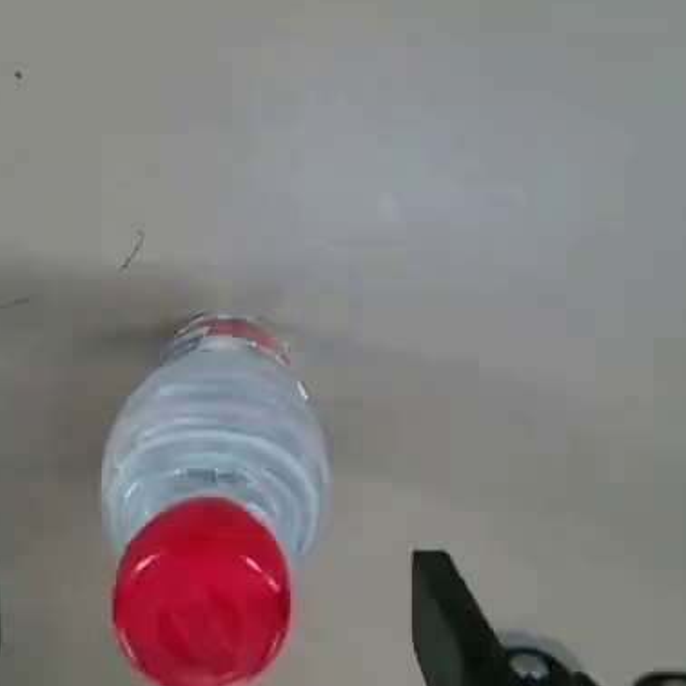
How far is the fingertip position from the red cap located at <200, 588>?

around 3.3 centimeters

